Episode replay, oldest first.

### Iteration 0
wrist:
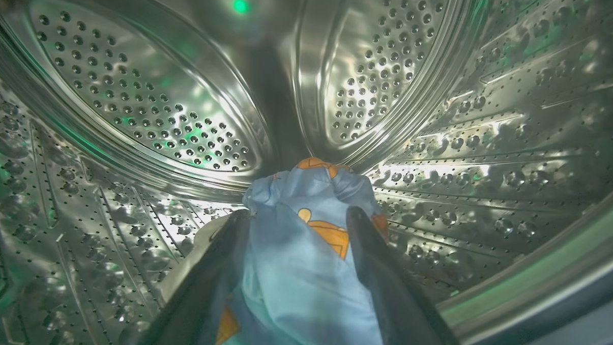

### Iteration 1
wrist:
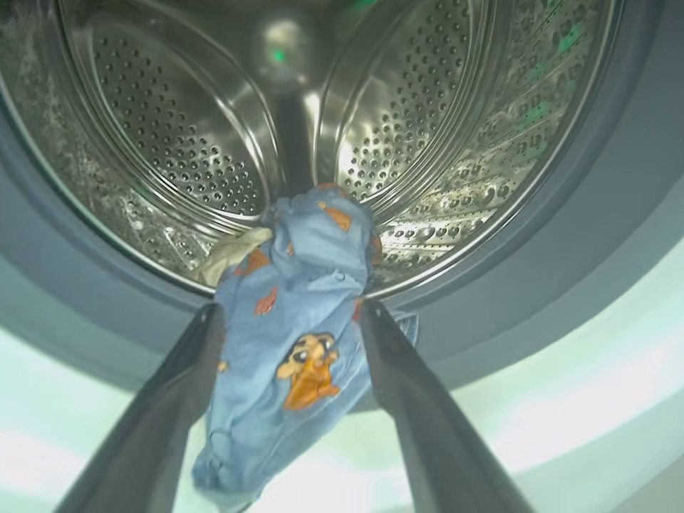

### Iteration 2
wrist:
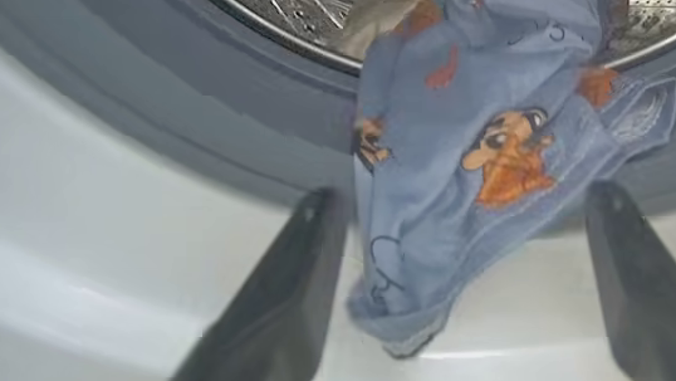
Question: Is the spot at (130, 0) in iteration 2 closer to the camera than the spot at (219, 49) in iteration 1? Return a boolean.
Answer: true

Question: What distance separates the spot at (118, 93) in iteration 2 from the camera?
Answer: about 183 mm

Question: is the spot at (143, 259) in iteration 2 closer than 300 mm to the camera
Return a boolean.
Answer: true

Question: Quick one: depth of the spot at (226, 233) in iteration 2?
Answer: about 220 mm

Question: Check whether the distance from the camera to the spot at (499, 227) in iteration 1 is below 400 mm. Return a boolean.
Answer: true

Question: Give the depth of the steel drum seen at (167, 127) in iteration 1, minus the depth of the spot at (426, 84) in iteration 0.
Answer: 124 mm

